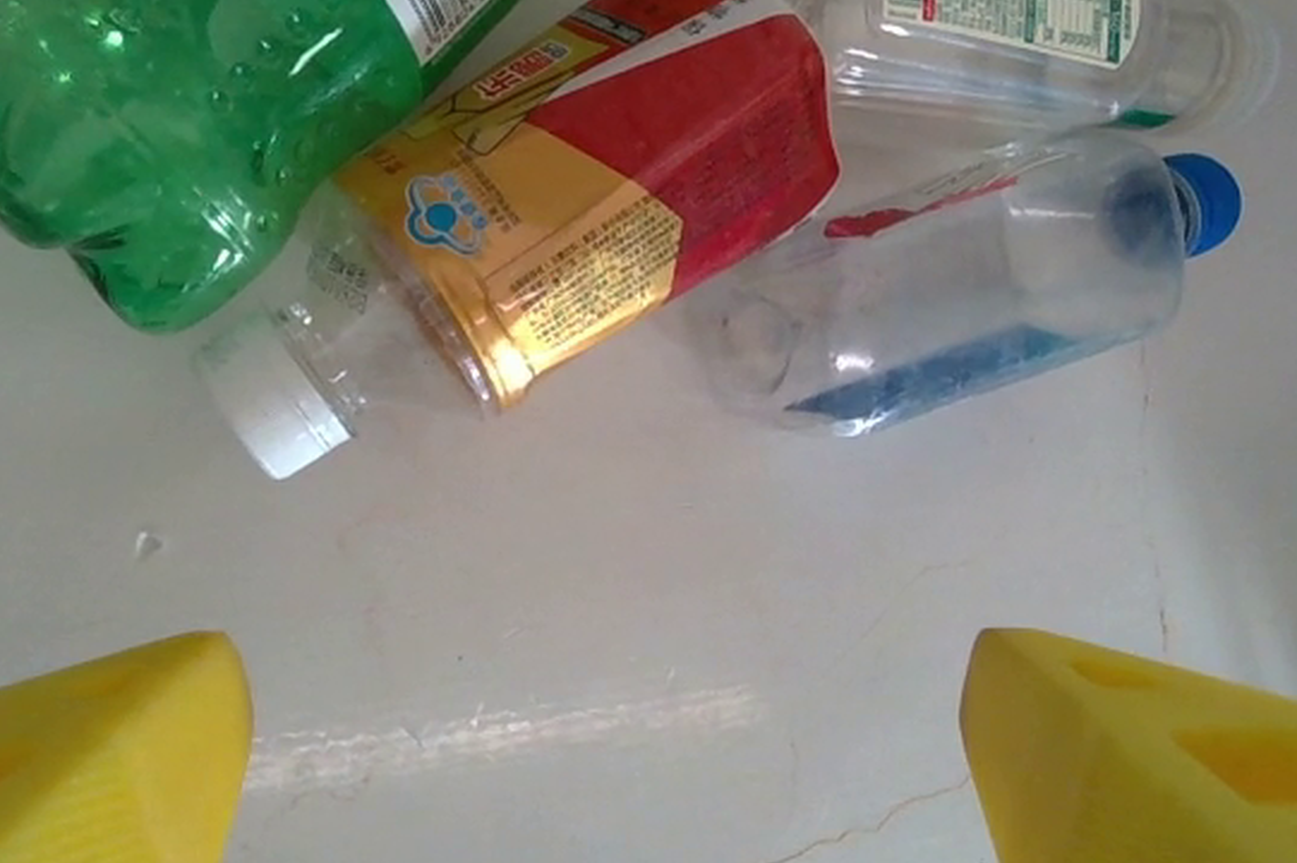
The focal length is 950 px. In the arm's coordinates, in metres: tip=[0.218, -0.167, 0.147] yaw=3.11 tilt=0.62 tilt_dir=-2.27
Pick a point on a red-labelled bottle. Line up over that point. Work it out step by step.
Red-labelled bottle: pixel (612, 161)
Where the gripper would land: (367, 501)
Offset right in the picture ≈ 0.034 m
Offset up in the picture ≈ 0.067 m
Picture right, in the arm's axes = (cos(yaw), sin(yaw)) = (cos(3.11), sin(3.11)) = (-1.000, 0.032)
Picture up, in the arm's axes = (-sin(yaw), cos(yaw)) = (-0.032, -1.000)
Move = offset right × picture right + offset up × picture up = 0.034 × (-1.000, 0.032) + 0.067 × (-0.032, -1.000) = (-0.036, -0.066) m
Target = tip + move = (0.218, -0.167) + (-0.036, -0.066) = (0.182, -0.233) m
Length of the move = √((-0.036)² + (-0.066)²) = 0.075 m
Already lined up (within 0.02 m)? 0.075 ≥ 0.02, so no
